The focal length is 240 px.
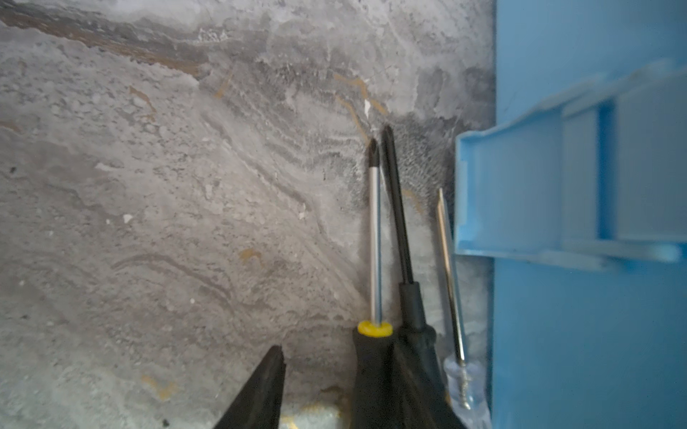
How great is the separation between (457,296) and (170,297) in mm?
126

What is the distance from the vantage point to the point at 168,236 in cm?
10.1

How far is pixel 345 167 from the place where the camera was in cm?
10.8

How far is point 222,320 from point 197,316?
1.0cm

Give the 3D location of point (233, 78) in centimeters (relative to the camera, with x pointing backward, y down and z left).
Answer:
(-10.5, -5.9, 4.5)

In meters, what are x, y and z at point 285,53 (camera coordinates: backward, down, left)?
(-0.107, -0.070, 0.023)

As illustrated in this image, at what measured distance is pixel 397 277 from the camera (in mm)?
109

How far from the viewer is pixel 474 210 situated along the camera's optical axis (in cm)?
10.1

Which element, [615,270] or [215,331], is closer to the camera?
[615,270]

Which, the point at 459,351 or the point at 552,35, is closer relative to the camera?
the point at 552,35

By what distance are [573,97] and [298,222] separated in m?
0.096

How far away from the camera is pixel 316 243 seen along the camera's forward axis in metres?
0.107

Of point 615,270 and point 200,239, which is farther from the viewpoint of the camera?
point 200,239

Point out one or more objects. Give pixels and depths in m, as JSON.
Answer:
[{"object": "black-handled screwdriver", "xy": [375, 241], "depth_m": 0.107}]

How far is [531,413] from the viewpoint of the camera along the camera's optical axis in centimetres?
8.7

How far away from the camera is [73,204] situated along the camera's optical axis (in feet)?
0.323

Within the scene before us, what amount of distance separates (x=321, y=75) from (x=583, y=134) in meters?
0.094

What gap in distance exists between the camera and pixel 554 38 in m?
0.080
